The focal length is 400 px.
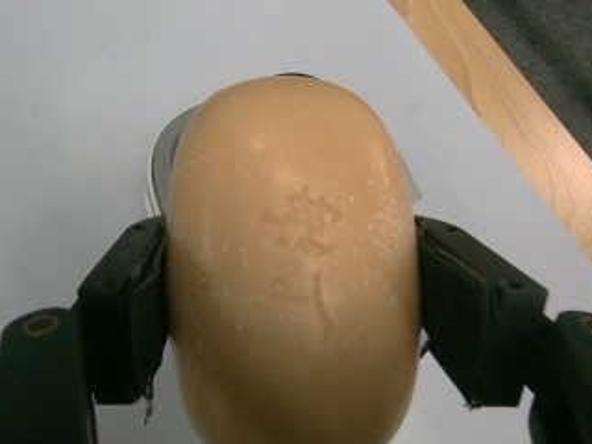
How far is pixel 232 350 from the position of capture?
0.242ft

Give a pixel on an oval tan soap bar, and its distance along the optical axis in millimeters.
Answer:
[295,278], 73 millimeters

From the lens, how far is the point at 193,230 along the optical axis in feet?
0.257

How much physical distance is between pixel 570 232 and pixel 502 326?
22.6 cm

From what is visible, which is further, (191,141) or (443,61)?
(443,61)

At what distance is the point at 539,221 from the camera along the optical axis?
23.2 centimetres

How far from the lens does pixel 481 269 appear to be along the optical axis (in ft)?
0.250

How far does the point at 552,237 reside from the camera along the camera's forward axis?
0.759 feet

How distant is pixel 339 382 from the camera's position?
74mm

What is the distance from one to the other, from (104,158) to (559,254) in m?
0.245

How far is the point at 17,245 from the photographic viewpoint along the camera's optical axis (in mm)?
178

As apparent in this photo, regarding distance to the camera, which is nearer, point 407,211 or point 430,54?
point 407,211

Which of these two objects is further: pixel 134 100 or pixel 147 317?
pixel 134 100

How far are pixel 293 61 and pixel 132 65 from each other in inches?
3.48

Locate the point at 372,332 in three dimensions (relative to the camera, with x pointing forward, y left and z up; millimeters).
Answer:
(77, -14, -21)

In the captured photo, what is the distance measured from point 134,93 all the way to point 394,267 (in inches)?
7.06

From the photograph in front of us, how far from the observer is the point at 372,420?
0.257ft

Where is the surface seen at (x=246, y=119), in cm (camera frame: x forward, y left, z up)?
(8.1, 1.0, 2.1)
